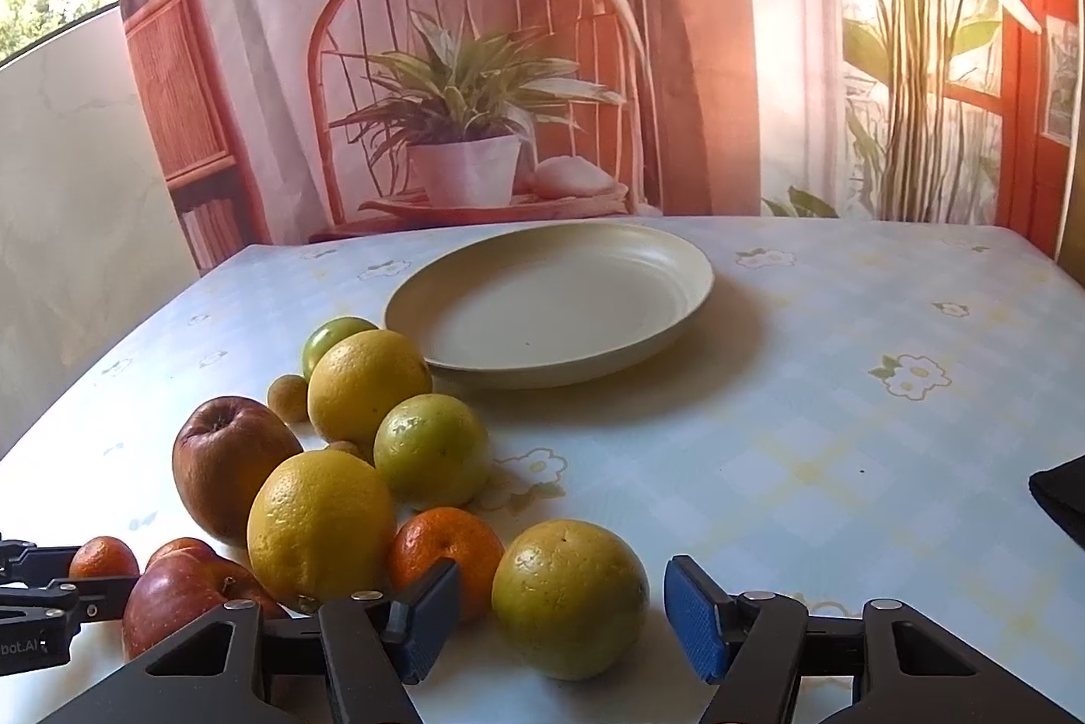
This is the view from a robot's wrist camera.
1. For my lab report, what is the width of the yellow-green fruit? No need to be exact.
4cm
